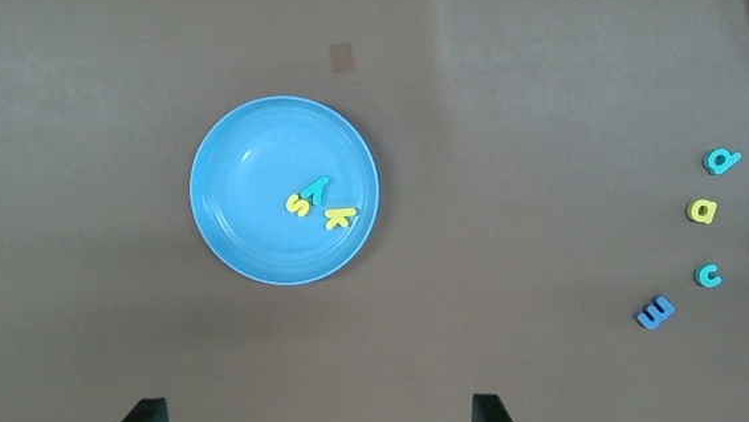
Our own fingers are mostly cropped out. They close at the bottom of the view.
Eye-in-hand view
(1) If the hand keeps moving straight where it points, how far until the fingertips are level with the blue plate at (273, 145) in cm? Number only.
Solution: 39.2
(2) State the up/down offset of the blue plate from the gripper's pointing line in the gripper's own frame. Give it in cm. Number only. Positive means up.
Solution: 9.8
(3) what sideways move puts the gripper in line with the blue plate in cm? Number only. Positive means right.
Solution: -7.7
